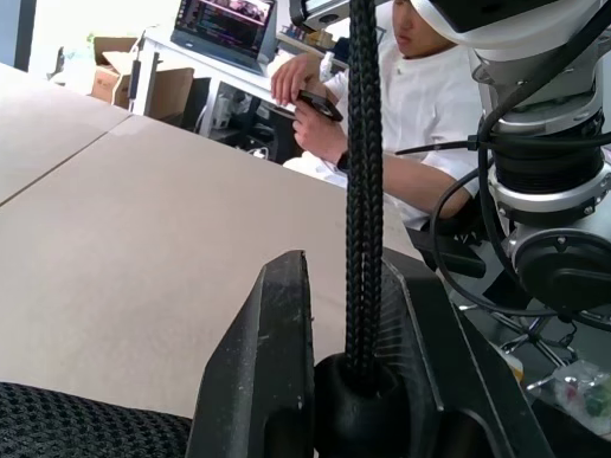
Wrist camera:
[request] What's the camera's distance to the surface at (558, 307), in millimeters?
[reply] 284 mm.
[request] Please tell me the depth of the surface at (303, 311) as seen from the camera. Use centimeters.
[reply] 7.3 cm.
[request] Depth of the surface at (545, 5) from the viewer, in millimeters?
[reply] 151 mm.
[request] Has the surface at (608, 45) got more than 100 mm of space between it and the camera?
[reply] Yes.
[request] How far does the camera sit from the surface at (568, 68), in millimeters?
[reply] 201 mm.
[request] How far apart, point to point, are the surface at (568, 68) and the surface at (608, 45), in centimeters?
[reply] 1.7 cm.
